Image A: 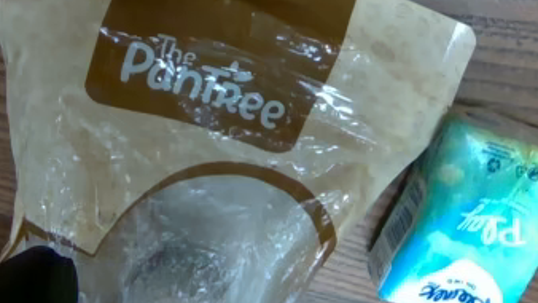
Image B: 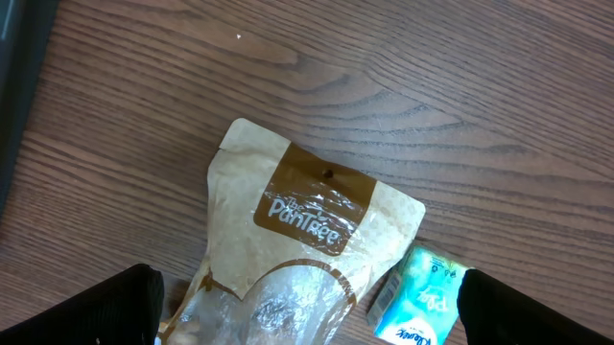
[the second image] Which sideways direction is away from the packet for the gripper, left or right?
left

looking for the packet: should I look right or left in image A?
right

